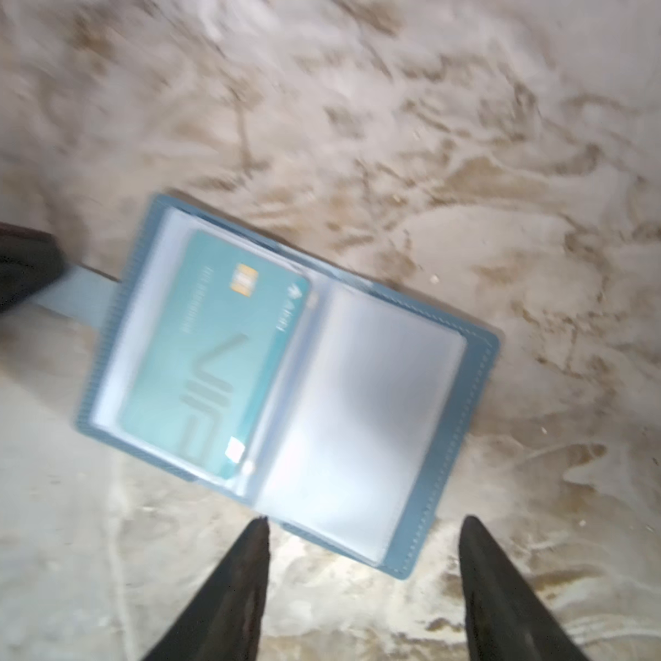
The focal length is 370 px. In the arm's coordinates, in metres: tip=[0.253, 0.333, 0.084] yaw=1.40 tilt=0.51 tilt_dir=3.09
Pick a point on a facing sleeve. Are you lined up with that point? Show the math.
Facing sleeve: pixel (359, 412)
Spot straight below the gripper: (376, 465)
Error right in the image ≈ -0.007 m
Error up in the image ≈ 0.020 m
Image right, in the arm's axes = (cos(yaw), sin(yaw)) = (cos(1.40), sin(1.40)) = (0.170, 0.985)
Image up, in the arm's axes = (-sin(yaw), cos(yaw)) = (-0.985, 0.170)
Move = error right · image right + error up · image up = -0.007 · (0.170, 0.985) + 0.020 · (-0.985, 0.170) = (-0.021, -0.003) m
Goal = tip + move = (0.253, 0.333) + (-0.021, -0.003) = (0.232, 0.330) m
Length of the move = √((-0.021)² + (-0.003)²) = 0.021 m
Lined up (within 0.02 m)? 0.021 ≥ 0.02, so no
